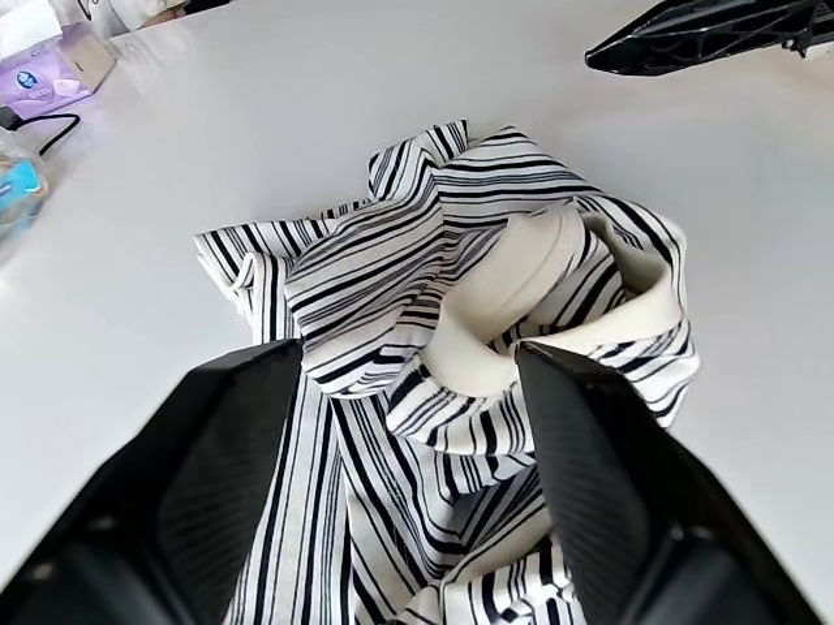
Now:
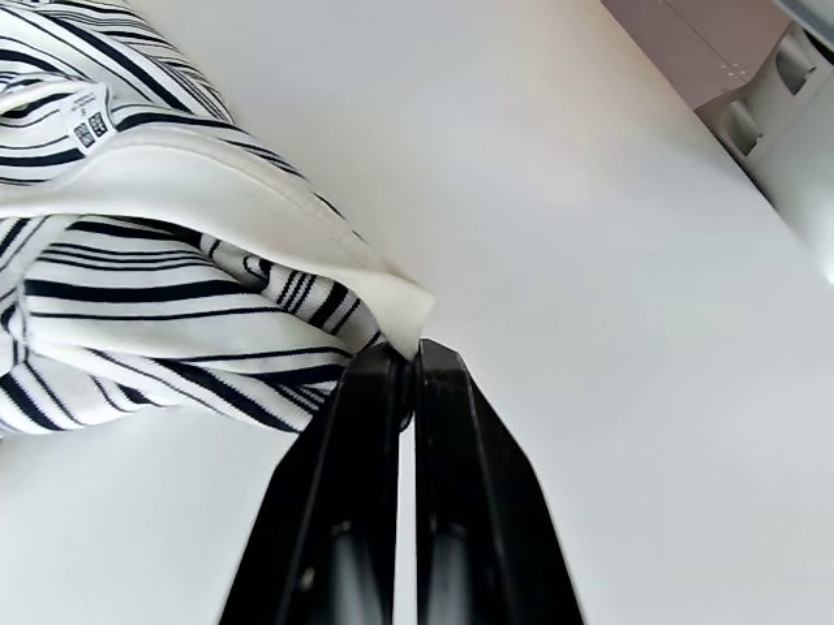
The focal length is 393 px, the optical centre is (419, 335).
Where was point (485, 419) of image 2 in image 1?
on the gripper
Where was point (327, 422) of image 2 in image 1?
on the gripper
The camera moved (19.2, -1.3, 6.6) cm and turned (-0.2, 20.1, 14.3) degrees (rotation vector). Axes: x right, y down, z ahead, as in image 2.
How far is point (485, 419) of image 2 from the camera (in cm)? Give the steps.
Match in image 1: it moves with the camera, so can't triangulate
Depth ≈ 6.5 cm
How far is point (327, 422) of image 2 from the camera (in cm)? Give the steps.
Match in image 1: it moves with the camera, so can't triangulate
Depth ≈ 6.5 cm
